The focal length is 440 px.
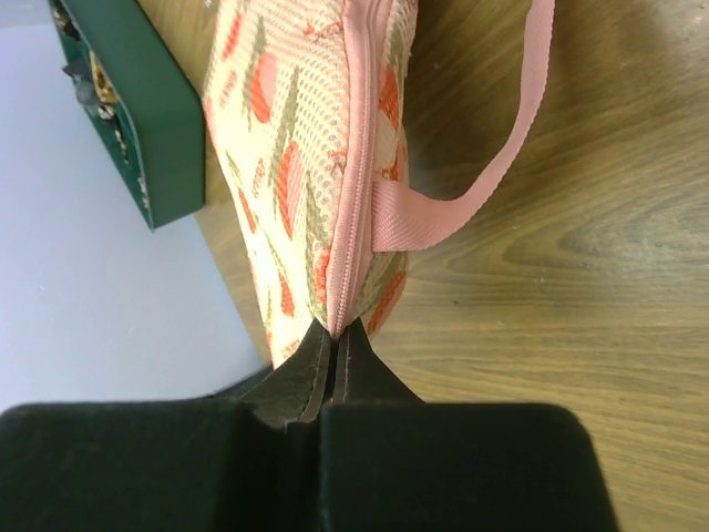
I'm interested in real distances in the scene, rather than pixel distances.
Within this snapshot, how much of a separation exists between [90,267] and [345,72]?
0.718 meters

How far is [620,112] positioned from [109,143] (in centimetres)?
71.5

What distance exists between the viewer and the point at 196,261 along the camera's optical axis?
77.7 centimetres

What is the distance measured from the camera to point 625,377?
8.11 inches

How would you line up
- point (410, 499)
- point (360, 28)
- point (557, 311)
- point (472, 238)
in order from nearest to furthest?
point (410, 499) < point (360, 28) < point (557, 311) < point (472, 238)

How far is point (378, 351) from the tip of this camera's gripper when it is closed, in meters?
0.256

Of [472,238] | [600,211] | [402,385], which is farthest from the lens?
[472,238]

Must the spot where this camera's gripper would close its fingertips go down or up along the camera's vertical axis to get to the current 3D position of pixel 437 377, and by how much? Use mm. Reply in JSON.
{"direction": "down", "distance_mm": 65}

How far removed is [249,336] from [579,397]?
62.1cm

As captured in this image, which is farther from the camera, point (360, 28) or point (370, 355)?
point (360, 28)

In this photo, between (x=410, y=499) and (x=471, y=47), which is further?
(x=471, y=47)

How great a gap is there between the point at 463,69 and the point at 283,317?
146 millimetres

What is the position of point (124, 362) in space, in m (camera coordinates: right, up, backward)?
(-0.383, -0.155, -0.709)

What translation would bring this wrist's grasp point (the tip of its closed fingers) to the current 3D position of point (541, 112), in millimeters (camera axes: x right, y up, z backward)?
(86, 87, -39)

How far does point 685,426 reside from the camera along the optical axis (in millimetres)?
192

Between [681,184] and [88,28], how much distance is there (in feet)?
1.902

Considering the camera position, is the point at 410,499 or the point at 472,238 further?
the point at 472,238

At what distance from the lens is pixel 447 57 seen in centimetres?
21.5

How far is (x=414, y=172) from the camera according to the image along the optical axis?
26.6cm

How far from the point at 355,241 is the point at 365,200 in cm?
1.1

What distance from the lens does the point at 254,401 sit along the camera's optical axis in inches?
3.03

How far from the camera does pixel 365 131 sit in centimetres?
11.9

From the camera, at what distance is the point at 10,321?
640 millimetres

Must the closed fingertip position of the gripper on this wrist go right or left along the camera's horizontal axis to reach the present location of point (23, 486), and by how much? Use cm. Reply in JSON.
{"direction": "left", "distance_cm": 1.7}

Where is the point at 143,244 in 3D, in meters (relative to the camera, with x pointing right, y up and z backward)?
(-0.366, 0.041, -0.738)

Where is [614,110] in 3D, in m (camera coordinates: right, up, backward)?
(0.098, 0.060, -0.164)

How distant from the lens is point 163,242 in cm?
75.3
